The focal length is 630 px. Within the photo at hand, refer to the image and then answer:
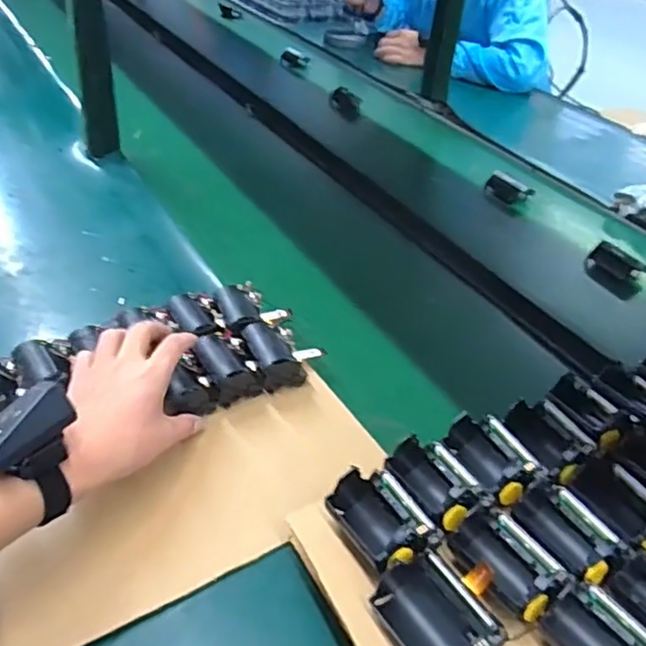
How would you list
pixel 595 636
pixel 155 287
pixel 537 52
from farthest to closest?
pixel 537 52 > pixel 155 287 > pixel 595 636

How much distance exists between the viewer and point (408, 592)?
1.342 ft

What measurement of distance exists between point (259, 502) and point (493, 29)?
1278mm

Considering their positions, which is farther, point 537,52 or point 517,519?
point 537,52

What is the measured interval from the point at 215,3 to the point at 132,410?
5.423ft

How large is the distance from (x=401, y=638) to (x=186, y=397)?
0.276 m

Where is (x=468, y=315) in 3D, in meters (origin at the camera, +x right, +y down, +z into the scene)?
(0.186, -0.009, 0.805)

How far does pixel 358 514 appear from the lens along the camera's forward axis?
461 mm

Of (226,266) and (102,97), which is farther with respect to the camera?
(102,97)

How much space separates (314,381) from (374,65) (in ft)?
3.664

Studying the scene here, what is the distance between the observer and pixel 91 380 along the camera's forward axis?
0.511 metres

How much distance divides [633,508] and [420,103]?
1.029 meters

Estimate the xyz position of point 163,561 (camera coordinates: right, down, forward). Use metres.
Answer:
(-0.123, 0.184, 0.486)

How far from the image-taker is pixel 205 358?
596mm

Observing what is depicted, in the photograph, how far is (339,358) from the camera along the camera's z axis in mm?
680

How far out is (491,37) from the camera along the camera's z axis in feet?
4.658

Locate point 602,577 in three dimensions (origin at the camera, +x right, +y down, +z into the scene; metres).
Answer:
(0.185, 0.169, 0.420)

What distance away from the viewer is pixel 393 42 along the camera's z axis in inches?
59.16

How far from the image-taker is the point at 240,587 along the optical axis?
0.473m

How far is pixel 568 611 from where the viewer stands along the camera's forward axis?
16.17 inches

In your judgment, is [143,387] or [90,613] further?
[143,387]

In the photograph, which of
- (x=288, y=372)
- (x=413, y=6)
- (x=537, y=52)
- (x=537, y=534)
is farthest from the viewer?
(x=413, y=6)

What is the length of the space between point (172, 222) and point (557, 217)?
24.46 inches
